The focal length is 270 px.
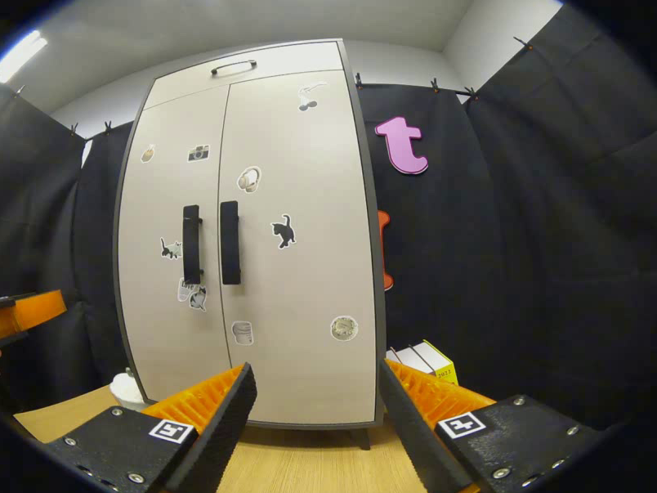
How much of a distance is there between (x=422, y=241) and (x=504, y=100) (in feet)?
2.543

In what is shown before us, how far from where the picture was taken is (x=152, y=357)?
0.388 m

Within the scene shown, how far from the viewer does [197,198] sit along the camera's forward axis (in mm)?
408

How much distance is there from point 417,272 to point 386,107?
74.8 centimetres

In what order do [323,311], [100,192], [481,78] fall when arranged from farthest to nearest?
[481,78]
[100,192]
[323,311]

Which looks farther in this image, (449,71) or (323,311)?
(449,71)

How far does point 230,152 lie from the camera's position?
1.360ft

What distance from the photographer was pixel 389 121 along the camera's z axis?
0.900 metres

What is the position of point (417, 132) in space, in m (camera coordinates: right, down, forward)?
(0.355, -0.501, 0.894)

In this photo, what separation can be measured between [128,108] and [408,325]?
2171mm

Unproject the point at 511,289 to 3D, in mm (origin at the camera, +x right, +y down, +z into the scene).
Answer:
(672, 178, 775)

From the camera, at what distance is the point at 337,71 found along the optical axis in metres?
0.436

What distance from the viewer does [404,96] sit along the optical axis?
0.927 metres

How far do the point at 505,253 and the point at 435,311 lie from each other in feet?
1.204

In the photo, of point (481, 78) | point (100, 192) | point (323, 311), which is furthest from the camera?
point (481, 78)

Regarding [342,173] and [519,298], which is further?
[519,298]

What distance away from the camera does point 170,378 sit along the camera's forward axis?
38.5 centimetres

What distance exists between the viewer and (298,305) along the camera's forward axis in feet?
1.266

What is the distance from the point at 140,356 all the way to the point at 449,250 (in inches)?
37.21

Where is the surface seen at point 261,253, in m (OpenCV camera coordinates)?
(-0.104, 0.012, 0.394)

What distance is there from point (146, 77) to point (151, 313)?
2106 millimetres

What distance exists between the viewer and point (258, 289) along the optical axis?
1.274ft

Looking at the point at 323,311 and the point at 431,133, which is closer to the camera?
the point at 323,311
